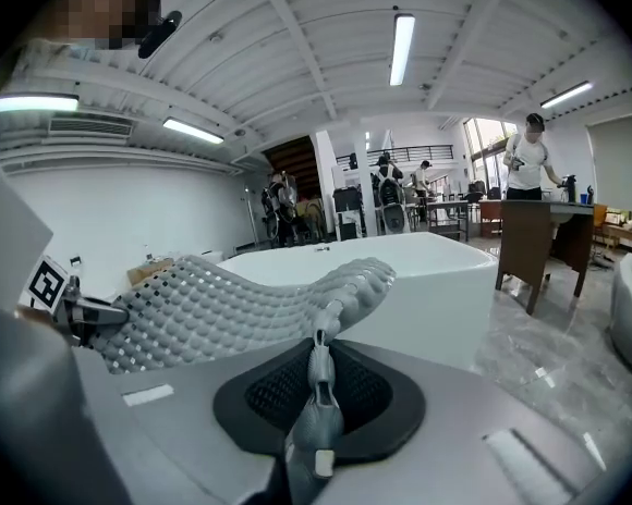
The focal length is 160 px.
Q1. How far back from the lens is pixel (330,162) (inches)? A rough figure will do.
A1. 166 in

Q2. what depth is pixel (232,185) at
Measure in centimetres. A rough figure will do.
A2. 418 cm

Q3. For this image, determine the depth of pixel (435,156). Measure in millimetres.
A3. 4741 mm

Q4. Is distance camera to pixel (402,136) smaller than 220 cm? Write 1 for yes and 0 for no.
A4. 0

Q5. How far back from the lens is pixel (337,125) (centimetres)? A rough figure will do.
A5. 277 cm

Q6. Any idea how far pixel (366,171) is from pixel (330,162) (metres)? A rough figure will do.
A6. 1.78 m

